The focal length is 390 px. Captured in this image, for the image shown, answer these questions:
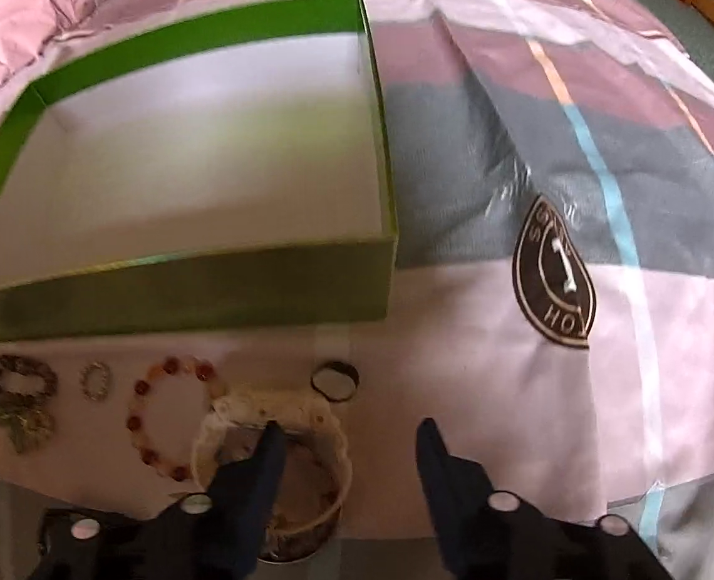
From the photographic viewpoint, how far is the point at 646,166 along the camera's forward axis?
0.231m

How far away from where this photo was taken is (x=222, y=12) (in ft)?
0.664

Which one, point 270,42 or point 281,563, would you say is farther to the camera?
point 270,42

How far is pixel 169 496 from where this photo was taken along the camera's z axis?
5.79 inches

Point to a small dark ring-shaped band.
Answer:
[334,382]

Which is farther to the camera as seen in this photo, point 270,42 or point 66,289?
point 270,42

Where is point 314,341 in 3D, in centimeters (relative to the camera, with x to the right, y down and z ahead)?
(-2.0, 2.4, 17.8)

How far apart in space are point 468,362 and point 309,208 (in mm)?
116

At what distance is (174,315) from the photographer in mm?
162

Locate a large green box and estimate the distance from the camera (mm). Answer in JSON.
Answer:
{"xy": [182, 300], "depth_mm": 147}

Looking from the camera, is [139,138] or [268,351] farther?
[139,138]

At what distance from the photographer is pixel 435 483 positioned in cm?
8.6

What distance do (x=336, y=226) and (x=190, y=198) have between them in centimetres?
9.4

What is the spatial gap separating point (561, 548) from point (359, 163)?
213 millimetres

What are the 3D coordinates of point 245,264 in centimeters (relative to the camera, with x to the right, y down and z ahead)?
(-3.7, -0.9, 12.5)

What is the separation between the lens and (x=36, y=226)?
219 mm

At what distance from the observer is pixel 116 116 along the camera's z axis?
26.0 cm

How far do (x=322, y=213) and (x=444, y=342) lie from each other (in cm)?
9.4

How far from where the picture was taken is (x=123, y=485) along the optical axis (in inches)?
5.84
